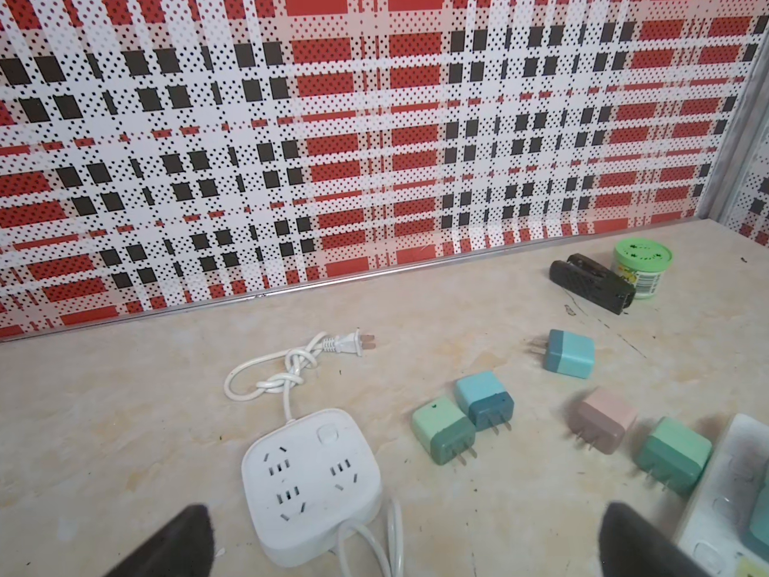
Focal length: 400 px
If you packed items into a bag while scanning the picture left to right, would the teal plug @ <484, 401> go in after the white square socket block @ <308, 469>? Yes.
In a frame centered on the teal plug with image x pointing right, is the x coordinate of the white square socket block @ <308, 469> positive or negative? Negative.
